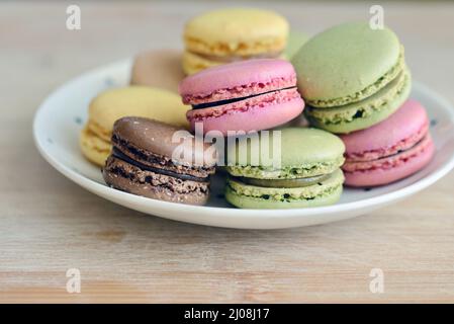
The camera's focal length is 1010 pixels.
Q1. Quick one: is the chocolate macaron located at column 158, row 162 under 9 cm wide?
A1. Yep.

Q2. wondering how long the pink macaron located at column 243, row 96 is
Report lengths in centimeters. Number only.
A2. 4.3

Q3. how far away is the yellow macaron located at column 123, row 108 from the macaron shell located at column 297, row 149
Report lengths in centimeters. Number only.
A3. 8.1

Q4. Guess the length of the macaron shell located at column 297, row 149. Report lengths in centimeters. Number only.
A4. 4.4

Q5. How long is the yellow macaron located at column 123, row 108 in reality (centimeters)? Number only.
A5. 4.4

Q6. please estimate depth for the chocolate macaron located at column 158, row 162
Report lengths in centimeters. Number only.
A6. 37.5

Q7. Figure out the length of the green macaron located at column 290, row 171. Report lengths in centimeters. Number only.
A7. 4.4

